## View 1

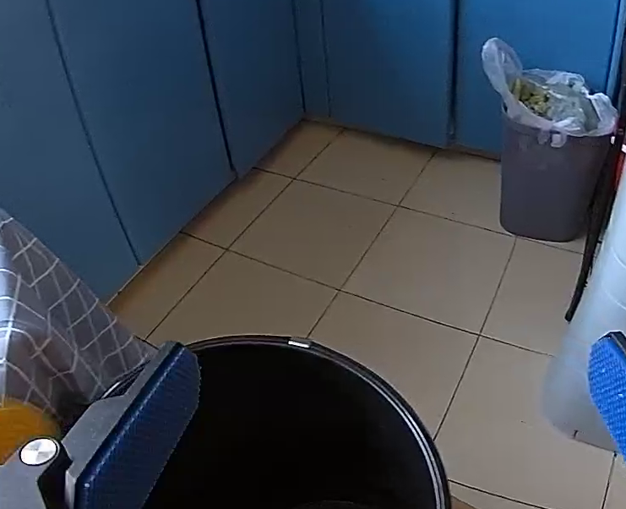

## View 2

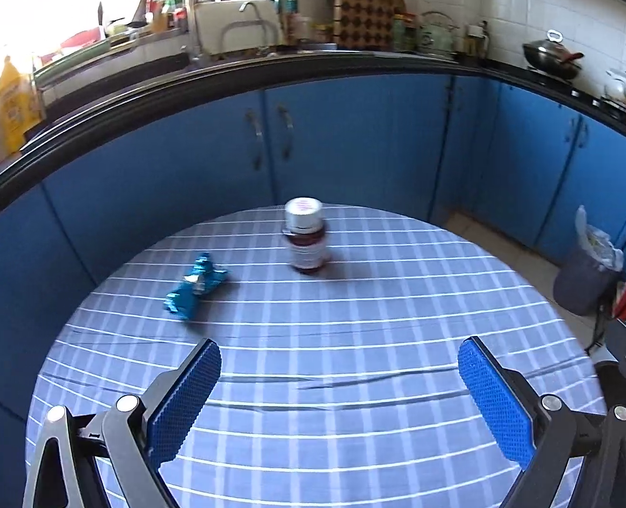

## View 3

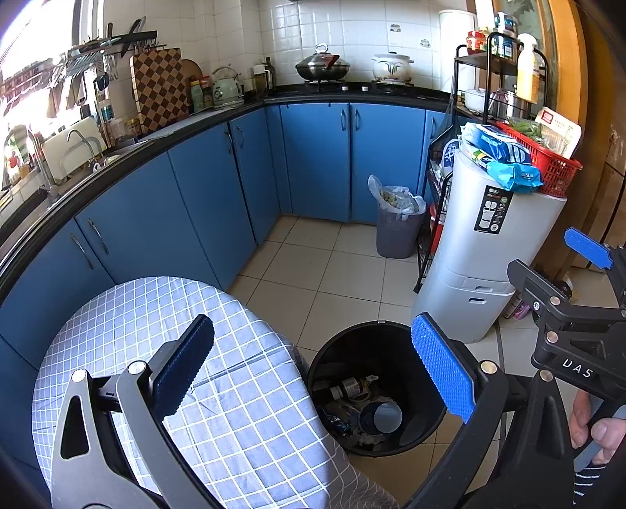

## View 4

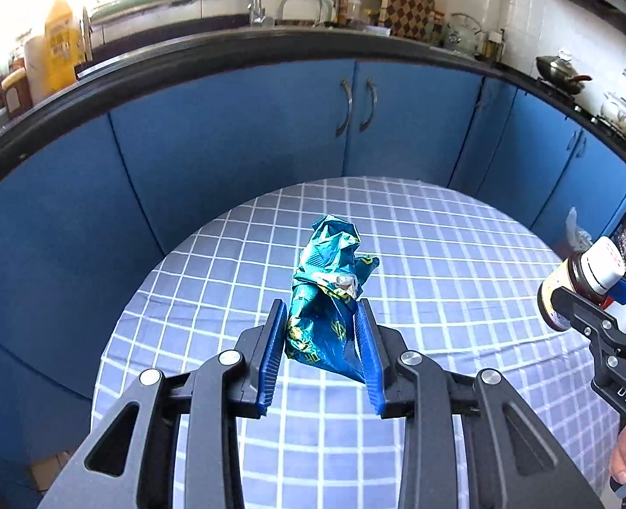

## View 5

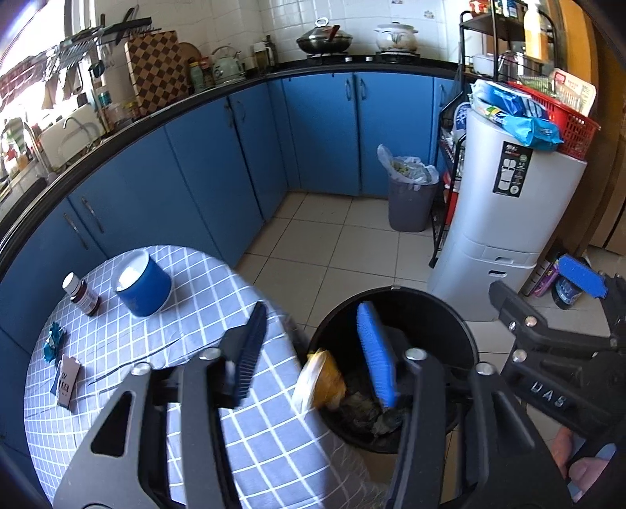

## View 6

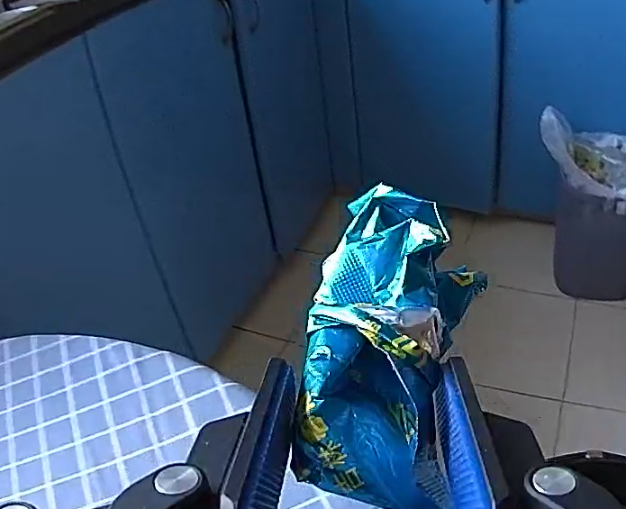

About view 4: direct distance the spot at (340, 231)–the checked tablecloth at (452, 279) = 17.4 cm
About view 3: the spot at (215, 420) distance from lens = 21.4 cm
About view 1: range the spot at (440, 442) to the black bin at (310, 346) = 58.7 cm
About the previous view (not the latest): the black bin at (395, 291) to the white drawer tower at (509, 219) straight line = 44.6 cm
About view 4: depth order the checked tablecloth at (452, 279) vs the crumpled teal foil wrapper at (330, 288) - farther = the checked tablecloth
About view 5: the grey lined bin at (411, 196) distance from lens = 101.0 cm
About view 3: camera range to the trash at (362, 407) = 45.9 cm
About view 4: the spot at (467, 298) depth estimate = 23.3 cm
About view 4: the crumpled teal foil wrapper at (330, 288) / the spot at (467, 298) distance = 19.0 cm
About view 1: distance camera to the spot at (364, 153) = 143.0 cm
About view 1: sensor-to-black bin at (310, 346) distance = 31.3 cm
